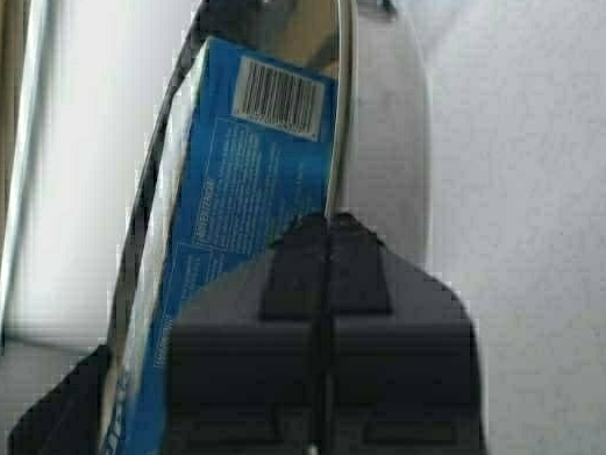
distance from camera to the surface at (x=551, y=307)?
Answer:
29.7 cm
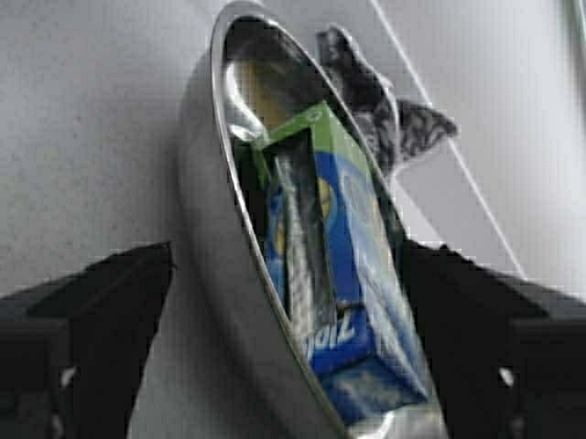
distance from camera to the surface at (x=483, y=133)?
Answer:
82.8 cm
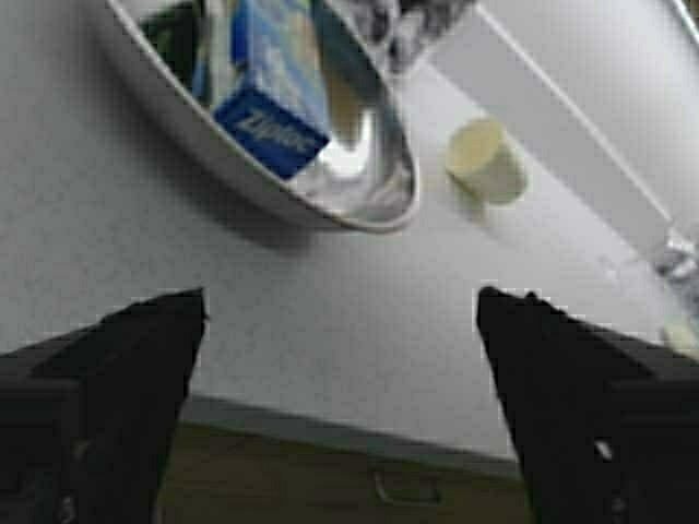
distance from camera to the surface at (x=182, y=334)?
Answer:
13.1 cm
